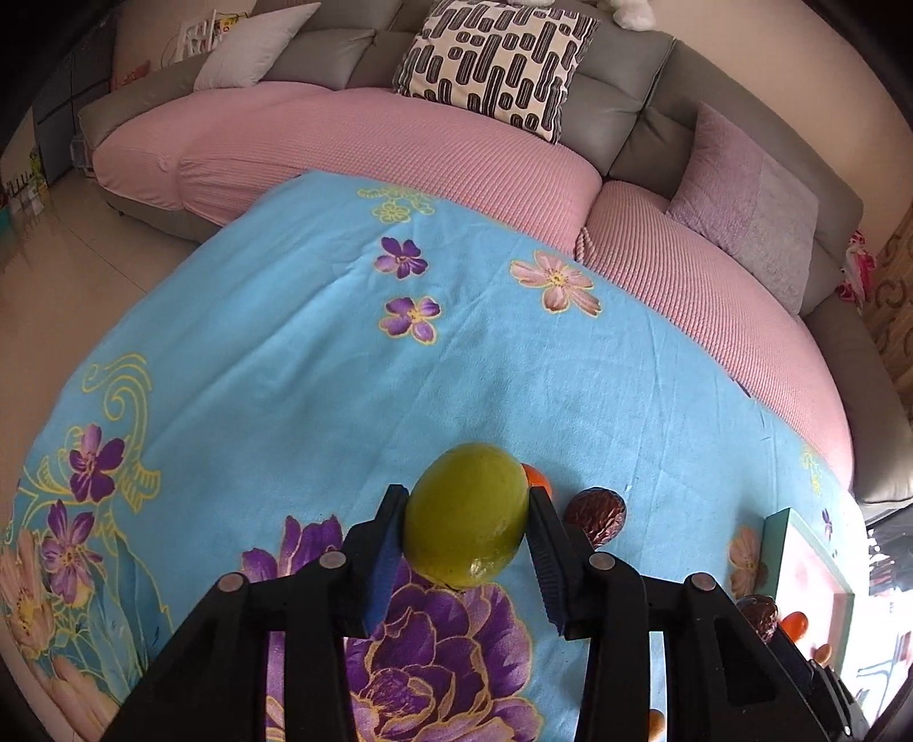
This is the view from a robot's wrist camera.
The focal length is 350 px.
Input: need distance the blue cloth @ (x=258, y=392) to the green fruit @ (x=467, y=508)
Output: Approximately 0.147 m.
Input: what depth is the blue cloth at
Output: 0.175 m or so.
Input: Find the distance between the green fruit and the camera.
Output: It's roughly 0.094 m from the lens.
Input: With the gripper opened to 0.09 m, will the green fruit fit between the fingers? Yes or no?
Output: yes
